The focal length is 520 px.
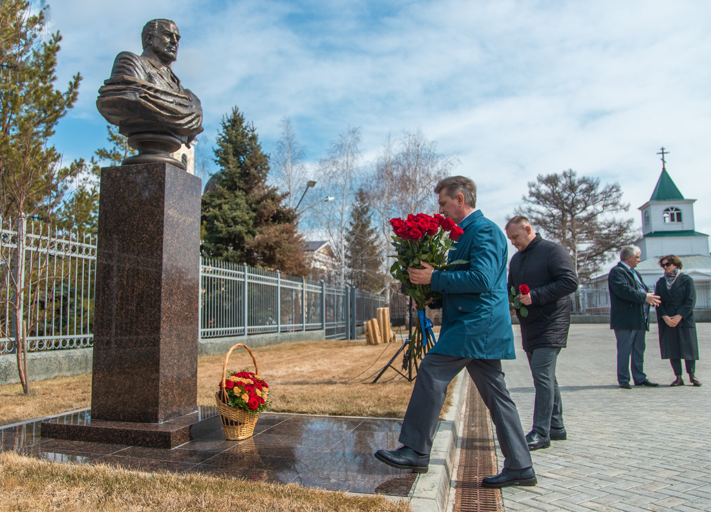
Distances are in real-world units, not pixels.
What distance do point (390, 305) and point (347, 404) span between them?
25.1 m

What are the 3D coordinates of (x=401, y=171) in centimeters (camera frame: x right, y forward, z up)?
(243, 2730, 446)

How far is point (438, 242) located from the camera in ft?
11.0

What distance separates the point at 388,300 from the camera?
29156 millimetres

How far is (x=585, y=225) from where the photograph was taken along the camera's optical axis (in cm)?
4575

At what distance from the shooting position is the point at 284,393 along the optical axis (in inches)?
259

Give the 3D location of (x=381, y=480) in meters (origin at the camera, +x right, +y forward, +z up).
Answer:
(0.15, 3.04, -1.32)

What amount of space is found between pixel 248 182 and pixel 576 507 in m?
20.9

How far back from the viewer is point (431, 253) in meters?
3.31

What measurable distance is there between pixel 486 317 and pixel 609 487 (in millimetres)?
1379

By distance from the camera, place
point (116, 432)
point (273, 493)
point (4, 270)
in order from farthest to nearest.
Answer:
point (4, 270) > point (116, 432) > point (273, 493)

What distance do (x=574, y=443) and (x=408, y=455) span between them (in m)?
2.06

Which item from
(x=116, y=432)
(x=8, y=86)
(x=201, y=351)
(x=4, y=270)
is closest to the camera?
(x=116, y=432)

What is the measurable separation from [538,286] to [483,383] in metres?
1.56

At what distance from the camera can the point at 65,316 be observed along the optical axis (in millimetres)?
9562

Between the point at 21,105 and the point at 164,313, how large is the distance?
8706mm

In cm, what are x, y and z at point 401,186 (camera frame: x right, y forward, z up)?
(242, 2716, 362)

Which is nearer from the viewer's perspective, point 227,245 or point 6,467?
point 6,467

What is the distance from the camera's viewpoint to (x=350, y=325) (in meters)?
21.8

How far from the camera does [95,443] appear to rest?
401 cm

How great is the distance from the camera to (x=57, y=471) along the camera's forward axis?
10.4ft

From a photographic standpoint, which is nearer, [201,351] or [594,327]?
[201,351]

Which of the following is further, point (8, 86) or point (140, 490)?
point (8, 86)
